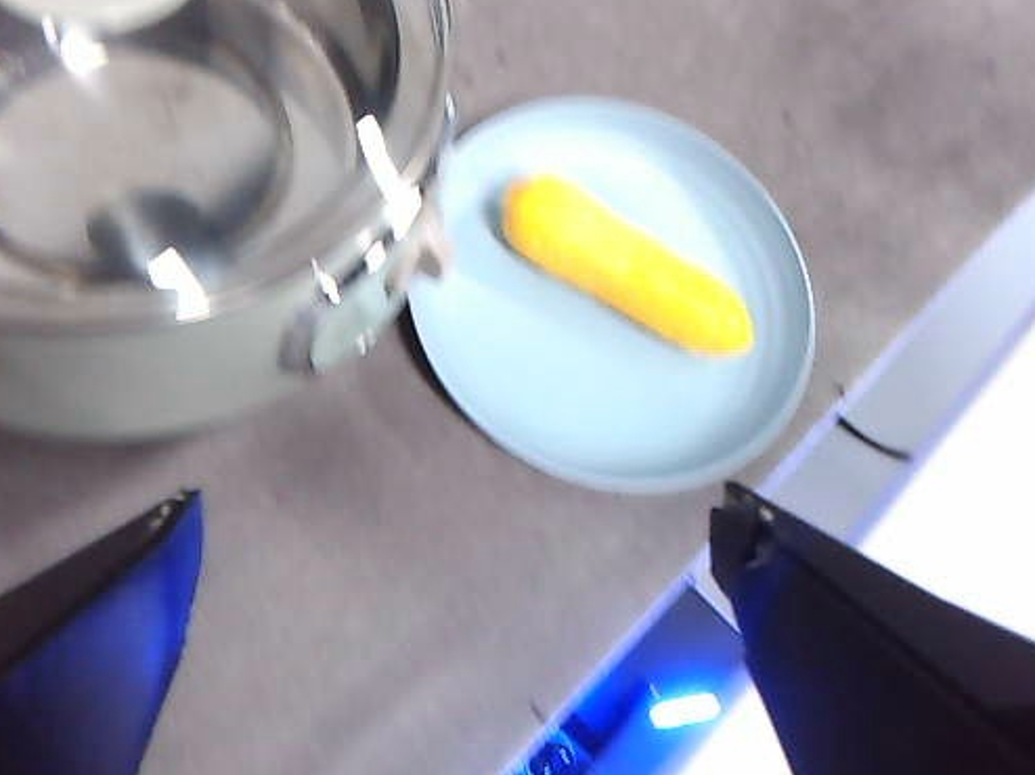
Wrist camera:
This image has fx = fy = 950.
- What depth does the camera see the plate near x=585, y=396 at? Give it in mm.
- ~432 mm
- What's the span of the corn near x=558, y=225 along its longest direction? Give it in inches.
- ~5.1 in
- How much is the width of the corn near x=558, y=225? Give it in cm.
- ~3.6 cm
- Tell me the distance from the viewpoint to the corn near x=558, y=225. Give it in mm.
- ~424 mm
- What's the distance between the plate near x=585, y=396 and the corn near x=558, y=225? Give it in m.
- ~0.079 m
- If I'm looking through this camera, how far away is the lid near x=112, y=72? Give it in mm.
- ~398 mm
